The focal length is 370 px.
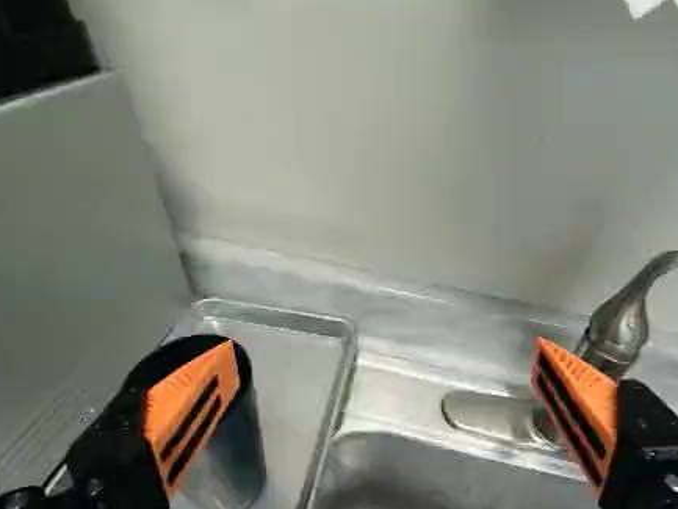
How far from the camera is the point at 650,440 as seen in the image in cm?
9.8

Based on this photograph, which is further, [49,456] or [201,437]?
[49,456]

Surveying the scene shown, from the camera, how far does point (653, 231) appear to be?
352 millimetres

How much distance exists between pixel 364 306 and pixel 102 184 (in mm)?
306

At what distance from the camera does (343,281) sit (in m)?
0.49

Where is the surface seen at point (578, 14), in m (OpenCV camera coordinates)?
(0.188, -0.189, 0.278)

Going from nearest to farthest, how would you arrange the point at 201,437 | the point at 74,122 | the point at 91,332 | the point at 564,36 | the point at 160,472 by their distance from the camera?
the point at 160,472
the point at 201,437
the point at 564,36
the point at 74,122
the point at 91,332

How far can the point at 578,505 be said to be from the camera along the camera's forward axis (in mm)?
392

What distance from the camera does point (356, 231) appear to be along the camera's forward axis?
0.46 metres

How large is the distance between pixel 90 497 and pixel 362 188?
14.29 inches

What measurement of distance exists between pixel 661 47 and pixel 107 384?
0.59m

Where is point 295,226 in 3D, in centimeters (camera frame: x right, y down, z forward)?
(-5.4, -3.5, 48.6)

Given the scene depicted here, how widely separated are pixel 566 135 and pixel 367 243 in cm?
24.4

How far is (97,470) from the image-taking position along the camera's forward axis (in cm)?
11.0

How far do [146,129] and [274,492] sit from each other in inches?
16.57

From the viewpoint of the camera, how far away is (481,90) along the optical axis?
33.1 cm

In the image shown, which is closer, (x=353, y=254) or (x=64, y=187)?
(x=64, y=187)

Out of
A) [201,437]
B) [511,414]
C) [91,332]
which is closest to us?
[201,437]

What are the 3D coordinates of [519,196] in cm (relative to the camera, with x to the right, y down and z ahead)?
(18.8, -6.0, 37.5)

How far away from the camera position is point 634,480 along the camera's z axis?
0.10 metres

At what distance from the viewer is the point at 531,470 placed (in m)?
0.38

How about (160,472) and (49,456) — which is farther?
(49,456)

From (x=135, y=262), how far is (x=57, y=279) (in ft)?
0.27
